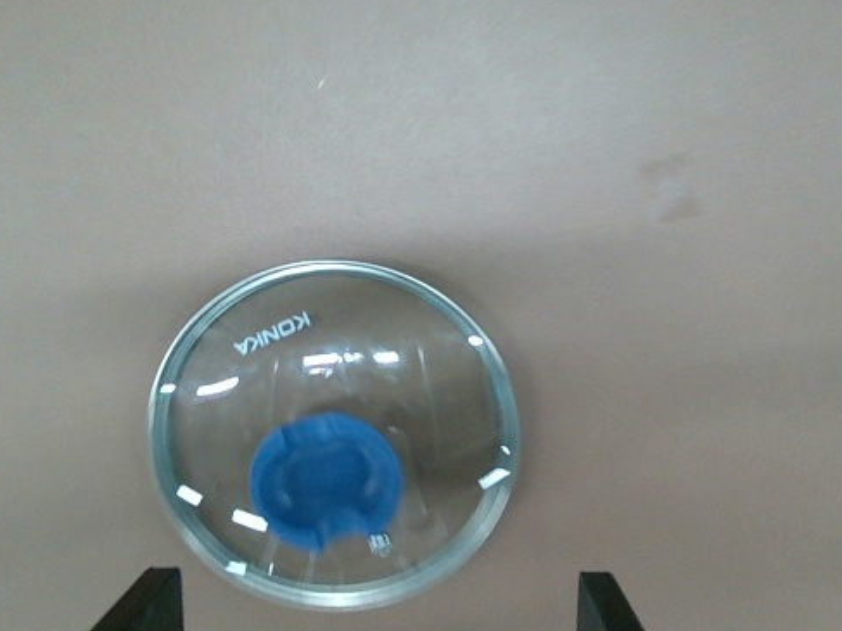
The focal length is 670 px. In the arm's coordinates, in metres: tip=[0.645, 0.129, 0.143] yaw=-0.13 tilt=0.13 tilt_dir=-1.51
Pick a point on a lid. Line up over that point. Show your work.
Lid: pixel (338, 427)
Where the gripper would land: (394, 397)
Error right in the image ≈ -0.021 m
Error up in the image ≈ 0.003 m
Image right, in the arm's axes = (cos(yaw), sin(yaw)) = (cos(-0.13), sin(-0.13)) = (0.992, -0.130)
Image up, in the arm's axes = (-sin(yaw), cos(yaw)) = (0.130, 0.992)
Move = error right × image right + error up × image up = -0.021 × (0.992, -0.130) + 0.003 × (0.130, 0.992) = (-0.020, 0.006) m
Goal = tip + move = (0.645, 0.129) + (-0.020, 0.006) = (0.625, 0.135) m
Length of the move = √((-0.020)² + 0.006²) = 0.021 m
Lined up to begin with (within 0.02 m)? 0.021 ≥ 0.02, so no
